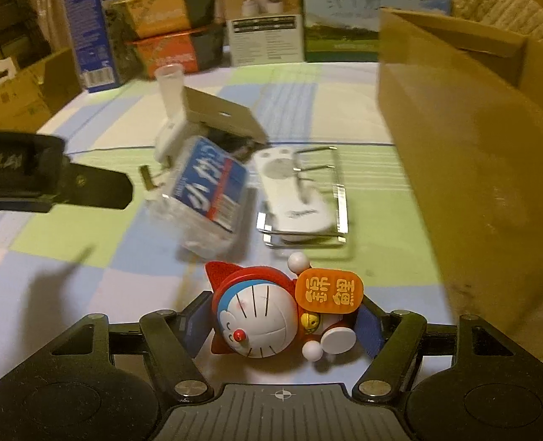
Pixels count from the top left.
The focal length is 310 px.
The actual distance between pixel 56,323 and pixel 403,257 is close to 25.3cm.
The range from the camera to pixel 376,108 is 36.5cm.
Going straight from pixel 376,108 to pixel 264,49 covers 26.2cm.
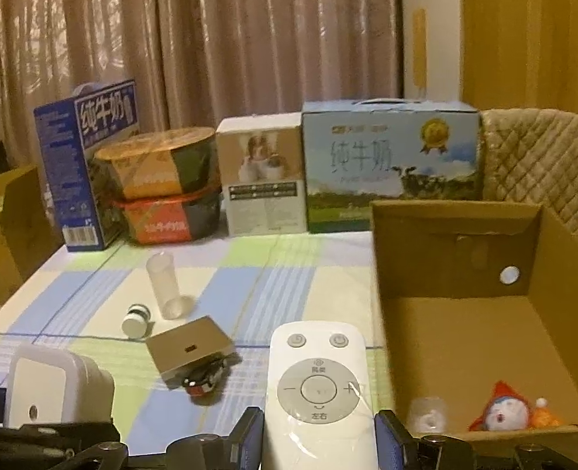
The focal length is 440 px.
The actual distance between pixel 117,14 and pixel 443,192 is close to 150.5cm.
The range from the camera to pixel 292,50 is 153.0cm.
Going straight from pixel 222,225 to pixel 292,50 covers 101.1cm.
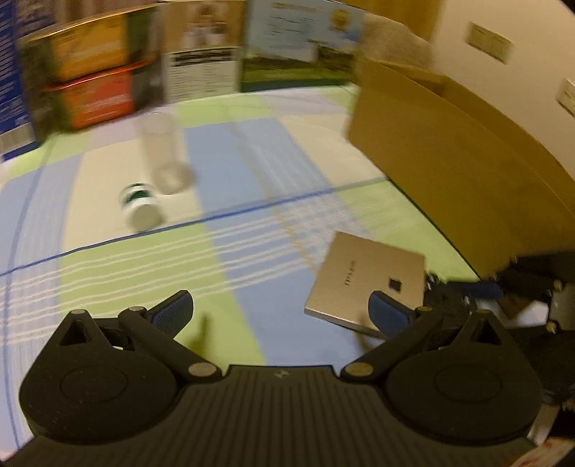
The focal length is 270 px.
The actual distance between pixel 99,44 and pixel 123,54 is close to 4.4cm.
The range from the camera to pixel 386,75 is 26.7cm.
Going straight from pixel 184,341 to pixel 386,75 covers 34.1cm.
